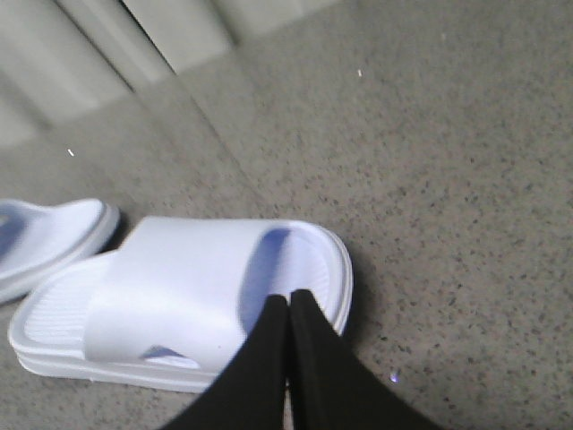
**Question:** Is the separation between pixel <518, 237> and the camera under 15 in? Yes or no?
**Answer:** yes

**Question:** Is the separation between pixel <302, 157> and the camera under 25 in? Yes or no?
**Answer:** yes

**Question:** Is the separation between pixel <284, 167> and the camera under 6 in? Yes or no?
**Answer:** no

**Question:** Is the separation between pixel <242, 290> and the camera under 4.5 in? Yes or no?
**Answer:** no

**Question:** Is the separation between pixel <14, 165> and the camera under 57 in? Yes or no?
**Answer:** yes

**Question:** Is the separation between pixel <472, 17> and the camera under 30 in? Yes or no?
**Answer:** yes

